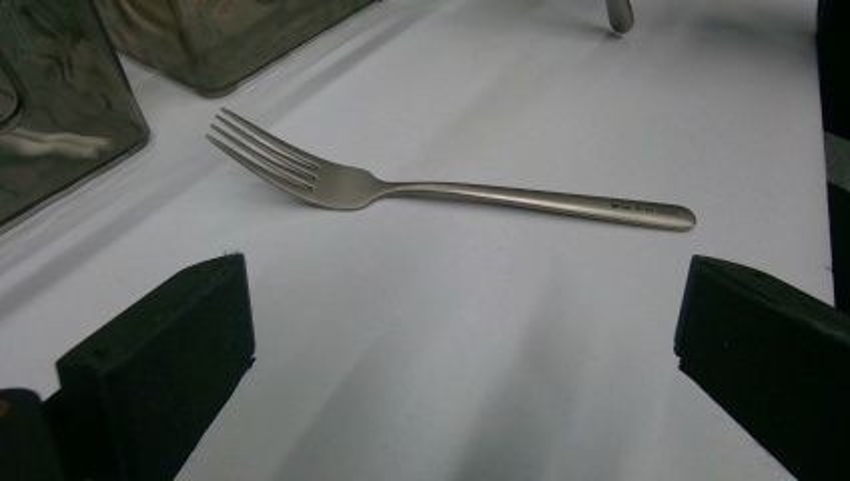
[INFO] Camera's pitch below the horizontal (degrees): 52
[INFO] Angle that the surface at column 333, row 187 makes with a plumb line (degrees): 79
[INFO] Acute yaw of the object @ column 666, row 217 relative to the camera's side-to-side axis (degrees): 5
